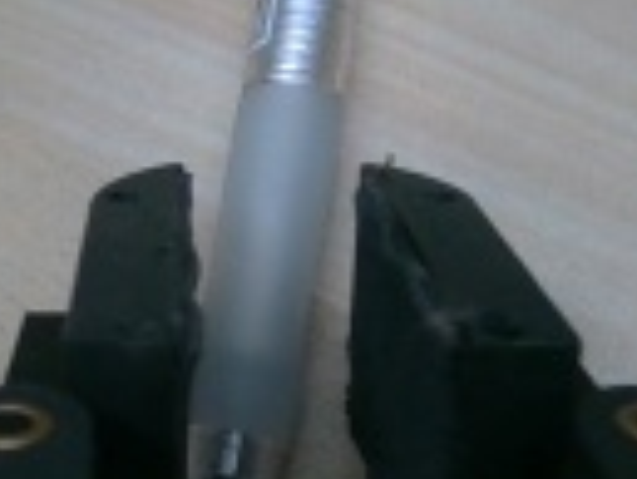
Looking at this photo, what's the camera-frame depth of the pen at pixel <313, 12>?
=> roughly 12.5 cm
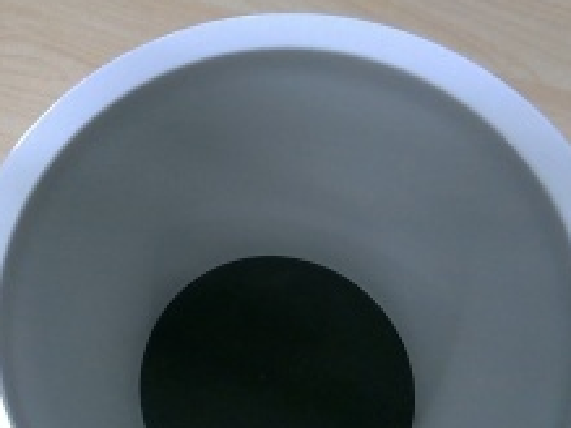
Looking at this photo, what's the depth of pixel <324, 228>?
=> roughly 11.6 cm
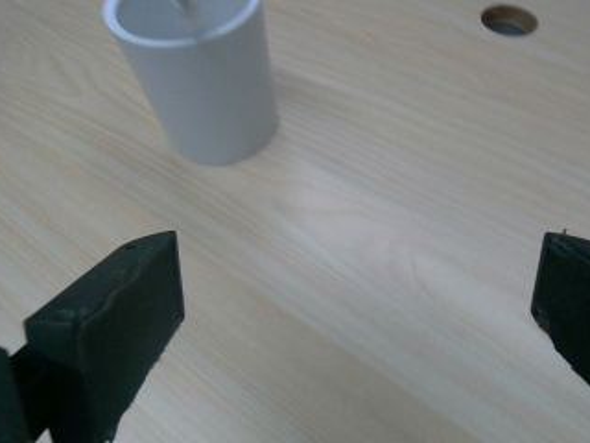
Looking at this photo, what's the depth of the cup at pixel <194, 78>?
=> roughly 21.9 cm
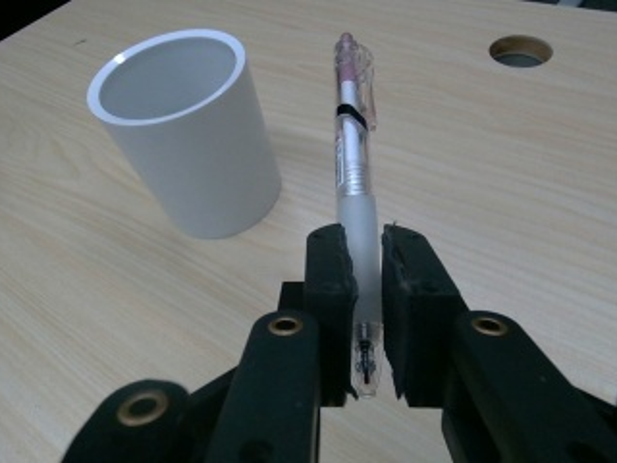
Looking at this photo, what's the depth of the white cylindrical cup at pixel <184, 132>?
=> roughly 20.5 cm
